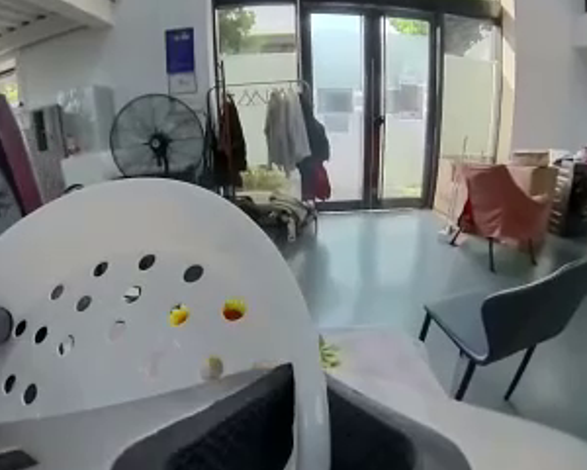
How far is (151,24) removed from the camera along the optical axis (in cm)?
245.0

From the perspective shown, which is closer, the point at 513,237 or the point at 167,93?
the point at 513,237

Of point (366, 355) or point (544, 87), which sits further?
point (544, 87)

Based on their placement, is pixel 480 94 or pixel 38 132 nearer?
pixel 38 132

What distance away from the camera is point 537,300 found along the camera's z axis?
662 mm

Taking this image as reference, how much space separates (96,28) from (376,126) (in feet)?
10.698

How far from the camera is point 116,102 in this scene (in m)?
2.702

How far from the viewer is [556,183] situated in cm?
235.0

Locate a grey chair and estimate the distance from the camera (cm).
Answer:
(529,308), 68.1 cm

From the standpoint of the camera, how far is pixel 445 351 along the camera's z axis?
4.697ft

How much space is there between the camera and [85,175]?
100.07 inches

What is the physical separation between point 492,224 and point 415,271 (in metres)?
0.710

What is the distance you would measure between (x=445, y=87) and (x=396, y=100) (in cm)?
66.6

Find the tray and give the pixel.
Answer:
(98, 300)

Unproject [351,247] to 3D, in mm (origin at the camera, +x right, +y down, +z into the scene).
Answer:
(523, 117, 2655)

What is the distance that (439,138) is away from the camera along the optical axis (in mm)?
3278

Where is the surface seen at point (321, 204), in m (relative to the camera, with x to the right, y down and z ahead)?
(0.337, -0.362, 3.504)

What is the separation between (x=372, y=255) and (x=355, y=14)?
2620 millimetres

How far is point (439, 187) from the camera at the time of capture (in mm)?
3355
